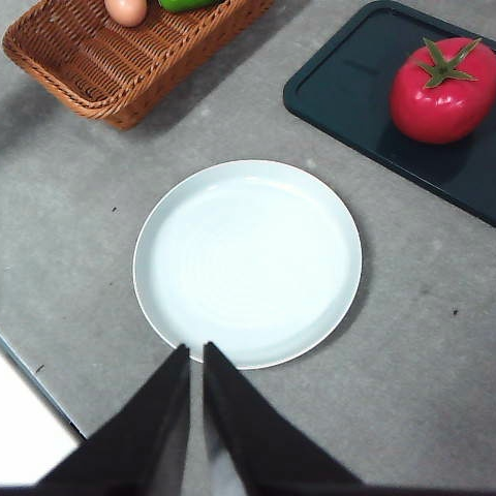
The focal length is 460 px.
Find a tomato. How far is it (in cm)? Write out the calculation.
Location: (443, 90)
Opposite edges: (445, 38), (445, 143)
Span in the image = 143 − 38 = 105 px
Actual span ≈ 8.1 cm
Distance = focal length × actual span / span in the image = 460 × 8.1 / 105 = 35.5 cm
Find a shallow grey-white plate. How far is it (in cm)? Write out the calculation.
Location: (166, 311)
Opposite edges: (143, 226), (354, 297)
Span in the image = √((354 − 143)² + (297 − 226)²) = 223 px
Actual span ≈ 18.6 cm
Distance = focal length × actual span / span in the image = 460 × 18.6 / 223 = 38.4 cm
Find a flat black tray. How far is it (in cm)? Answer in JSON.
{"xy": [351, 93], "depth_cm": 44.1}
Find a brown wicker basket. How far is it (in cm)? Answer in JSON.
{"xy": [104, 72], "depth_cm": 52.2}
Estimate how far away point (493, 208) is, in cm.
36.4
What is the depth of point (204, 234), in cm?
41.1
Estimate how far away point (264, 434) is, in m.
0.08
